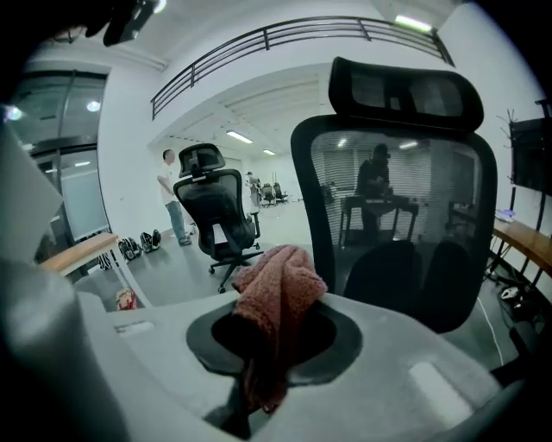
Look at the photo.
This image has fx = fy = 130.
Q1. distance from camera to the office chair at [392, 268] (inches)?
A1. 7.1

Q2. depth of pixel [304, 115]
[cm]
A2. 262.9

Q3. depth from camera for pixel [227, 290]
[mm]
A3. 1065

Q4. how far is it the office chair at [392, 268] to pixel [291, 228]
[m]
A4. 2.821

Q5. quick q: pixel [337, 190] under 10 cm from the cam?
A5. no

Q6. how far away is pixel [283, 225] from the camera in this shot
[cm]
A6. 323.6

